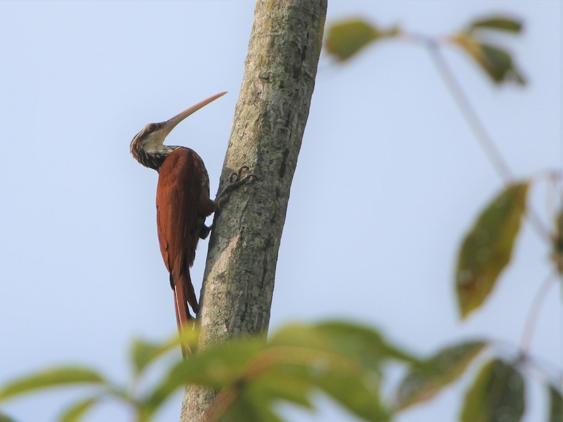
The image puts the yellow-green leaf @ column 489, row 247 at a depth of 105.9 centimeters.
The estimated length of the yellow-green leaf @ column 489, row 247 is 13.0 centimeters.
